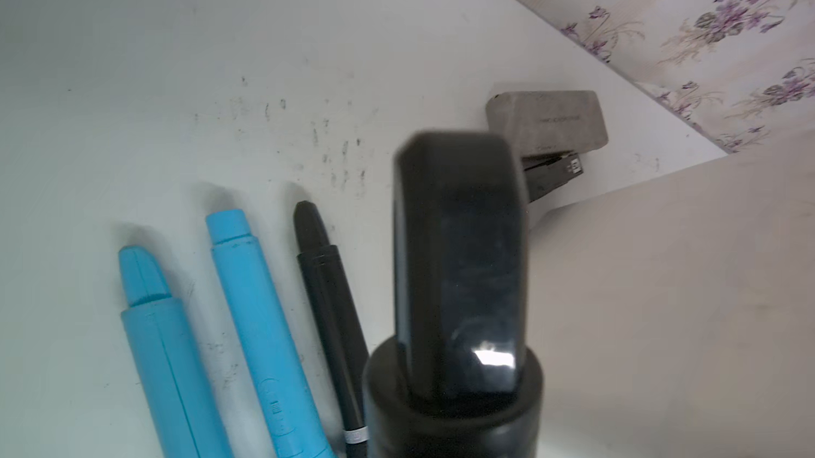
(1) Can I get the width of the grey block? (Unit: cm) No need to be exact. Don't use digits.
Solution: Seven centimetres
